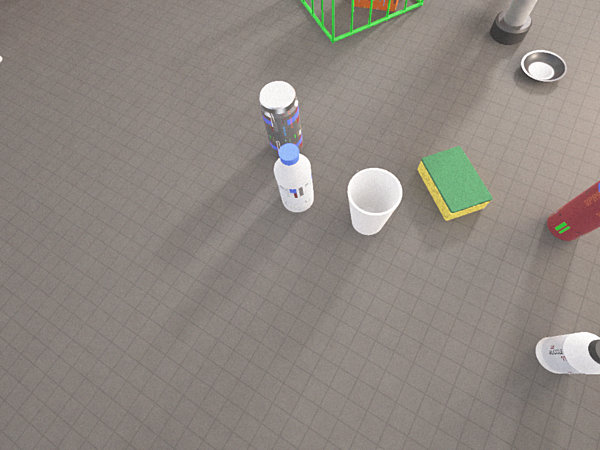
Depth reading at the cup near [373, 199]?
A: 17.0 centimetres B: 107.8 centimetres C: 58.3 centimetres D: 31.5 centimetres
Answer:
C
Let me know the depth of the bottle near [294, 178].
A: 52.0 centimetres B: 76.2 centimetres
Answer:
A
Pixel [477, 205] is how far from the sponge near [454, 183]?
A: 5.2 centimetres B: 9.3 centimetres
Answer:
A
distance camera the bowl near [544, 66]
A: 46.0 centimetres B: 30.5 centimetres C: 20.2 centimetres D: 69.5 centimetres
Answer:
D
